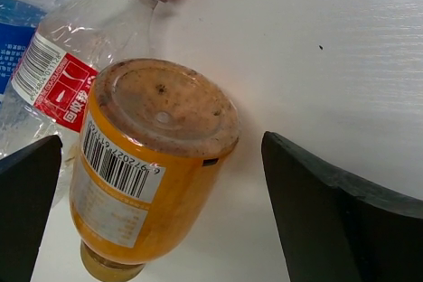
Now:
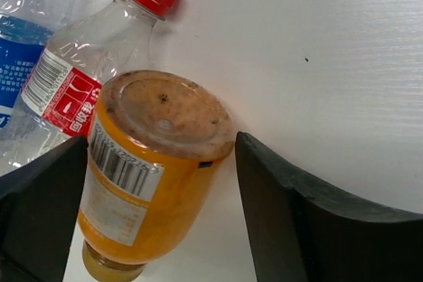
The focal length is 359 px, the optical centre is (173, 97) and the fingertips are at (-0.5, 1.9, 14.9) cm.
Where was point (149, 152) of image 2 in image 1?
[147, 151]
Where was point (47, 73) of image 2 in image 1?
[38, 59]
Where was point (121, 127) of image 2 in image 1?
[115, 124]
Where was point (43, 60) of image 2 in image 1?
[34, 44]
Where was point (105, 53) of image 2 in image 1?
[101, 37]
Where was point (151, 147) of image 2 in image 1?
[150, 146]
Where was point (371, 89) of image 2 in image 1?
[391, 80]
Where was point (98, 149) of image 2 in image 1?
[93, 147]
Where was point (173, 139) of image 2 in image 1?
[174, 135]
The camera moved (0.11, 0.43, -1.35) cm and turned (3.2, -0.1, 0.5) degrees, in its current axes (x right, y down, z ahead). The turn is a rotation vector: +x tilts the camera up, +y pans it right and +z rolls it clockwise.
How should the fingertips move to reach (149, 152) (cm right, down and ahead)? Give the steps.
In image 1: (147, 151)
Lens distortion: small
With the camera's turn undone = (147, 151) rotated by (-3.2, 0.1, -0.5) degrees = (148, 172)
Disparity in y = 172 - 152 = 20 px
Pixels from centre = 172 - 97 = 75 px
Depth = (focal length * move down - pixels from centre * move ahead) / disparity = (359 * 0.43 - 75 * (-1.35)) / 20 = (154.37 - (-101.25)) / 20 = 255.62 / 20 = 12.8 cm
Right of the camera = (x - centre x) * depth / focal length = (149 - 173) * 12.8 / 359 = -0.9 cm
Down from the camera = (y - centre y) * depth / focal length = (152 - 97) * 12.8 / 359 = 2.0 cm
Offset = (right, down, depth) - fingertips = (-0.9, 2.0, 12.8) - (-0.5, 1.9, 14.9) = (-0.4, 0.1, -2.1) cm
Between the fingers? maybe
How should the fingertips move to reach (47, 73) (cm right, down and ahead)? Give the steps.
In image 1: (38, 59)
Lens distortion: small
With the camera's turn undone = (38, 59) rotated by (-3.2, 0.1, -0.5) degrees = (39, 80)
Disparity in x = 39 - 47 = -8 px, too small to triangulate
Depth by eye: about 18.6 cm
Right of the camera = (x - centre x) * depth / focal length = (47 - 173) * 18.6 / 359 = -6.5 cm
Down from the camera = (y - centre y) * depth / focal length = (73 - 97) * 18.6 / 359 = -1.2 cm
Offset = (right, down, depth) - fingertips = (-6.5, -1.2, 18.6) - (-0.5, 1.9, 14.9) = (-6.0, -3.1, 3.7) cm
Between the fingers? no
